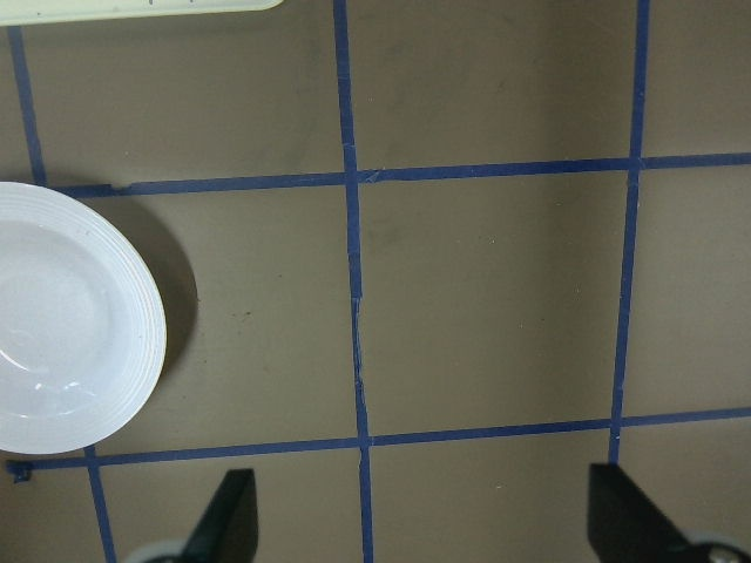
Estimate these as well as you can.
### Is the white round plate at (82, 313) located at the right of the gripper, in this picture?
No.

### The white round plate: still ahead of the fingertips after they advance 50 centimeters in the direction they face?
No.

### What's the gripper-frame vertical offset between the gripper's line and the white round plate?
Around 0.4 centimeters up, I think.

